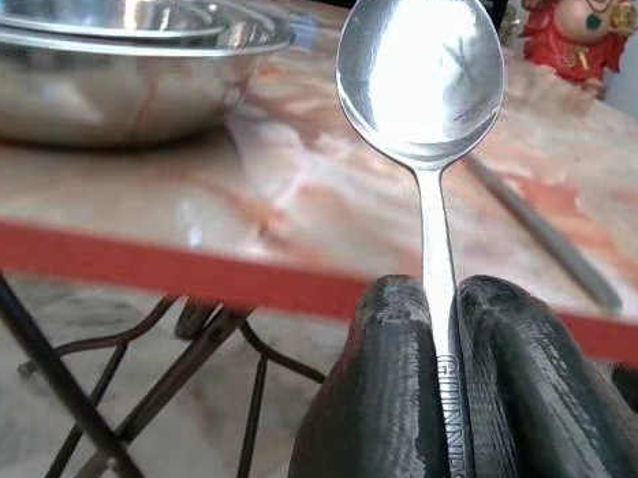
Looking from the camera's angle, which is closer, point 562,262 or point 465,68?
point 465,68

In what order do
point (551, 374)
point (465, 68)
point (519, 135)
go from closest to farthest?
point (551, 374) → point (465, 68) → point (519, 135)

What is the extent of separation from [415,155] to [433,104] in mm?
13

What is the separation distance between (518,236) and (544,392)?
18.0 cm

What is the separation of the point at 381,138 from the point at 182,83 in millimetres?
90

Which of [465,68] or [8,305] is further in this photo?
[8,305]

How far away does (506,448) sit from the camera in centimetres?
6.1

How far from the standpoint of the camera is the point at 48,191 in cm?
18.3

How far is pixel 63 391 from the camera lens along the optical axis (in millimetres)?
514

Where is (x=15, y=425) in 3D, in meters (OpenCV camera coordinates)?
(-0.547, 0.338, 1.015)

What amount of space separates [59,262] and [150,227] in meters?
0.030

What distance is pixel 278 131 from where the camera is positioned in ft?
0.923

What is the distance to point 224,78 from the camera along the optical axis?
21.4 centimetres

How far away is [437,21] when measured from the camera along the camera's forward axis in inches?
5.49

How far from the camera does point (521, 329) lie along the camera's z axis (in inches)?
2.75

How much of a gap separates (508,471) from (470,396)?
0.016 meters

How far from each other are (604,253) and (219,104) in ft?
0.578

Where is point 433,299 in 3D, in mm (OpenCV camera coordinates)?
(21, 11, 100)

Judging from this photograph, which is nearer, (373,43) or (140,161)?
(373,43)

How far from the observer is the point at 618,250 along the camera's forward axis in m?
0.242

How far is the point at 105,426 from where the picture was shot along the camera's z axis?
56.3 centimetres

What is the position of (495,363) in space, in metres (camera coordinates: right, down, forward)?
(0.023, 0.016, 0.069)

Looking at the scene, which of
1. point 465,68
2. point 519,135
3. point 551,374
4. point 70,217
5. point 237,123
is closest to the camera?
point 551,374
